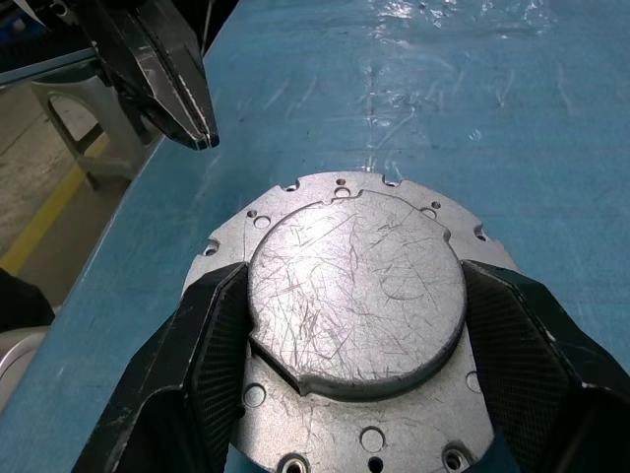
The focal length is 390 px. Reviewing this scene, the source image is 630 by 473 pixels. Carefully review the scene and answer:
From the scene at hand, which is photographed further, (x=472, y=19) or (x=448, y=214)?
(x=472, y=19)

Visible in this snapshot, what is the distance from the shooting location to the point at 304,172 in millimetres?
210

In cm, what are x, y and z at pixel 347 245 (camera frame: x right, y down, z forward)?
(1.0, 0.2, 10.0)

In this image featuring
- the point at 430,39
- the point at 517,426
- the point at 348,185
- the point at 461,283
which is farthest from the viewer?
the point at 430,39

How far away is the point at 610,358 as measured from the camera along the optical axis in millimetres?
61

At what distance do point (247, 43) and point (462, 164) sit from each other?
21.3 centimetres

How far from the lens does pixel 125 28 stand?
4.83 inches

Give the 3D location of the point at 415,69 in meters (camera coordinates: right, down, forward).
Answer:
(0.071, -0.113, 0.260)

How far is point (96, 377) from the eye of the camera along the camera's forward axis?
0.483 ft

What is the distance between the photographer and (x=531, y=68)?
24.6 cm

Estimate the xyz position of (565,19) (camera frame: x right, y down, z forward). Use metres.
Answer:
(0.184, -0.158, 0.277)

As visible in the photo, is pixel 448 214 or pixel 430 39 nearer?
pixel 448 214

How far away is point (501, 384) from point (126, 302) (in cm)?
15.0

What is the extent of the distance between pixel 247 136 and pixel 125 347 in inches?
5.44

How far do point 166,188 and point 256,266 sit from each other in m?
0.139

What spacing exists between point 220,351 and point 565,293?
5.34 inches

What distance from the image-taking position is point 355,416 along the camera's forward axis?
0.080m

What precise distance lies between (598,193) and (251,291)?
0.172 metres

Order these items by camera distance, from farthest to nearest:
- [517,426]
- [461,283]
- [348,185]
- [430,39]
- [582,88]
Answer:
[430,39] > [582,88] > [348,185] > [461,283] > [517,426]

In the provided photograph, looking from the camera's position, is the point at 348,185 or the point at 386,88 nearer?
the point at 348,185

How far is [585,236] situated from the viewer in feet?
0.536

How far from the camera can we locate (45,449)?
0.132 m

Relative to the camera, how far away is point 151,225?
19.8cm
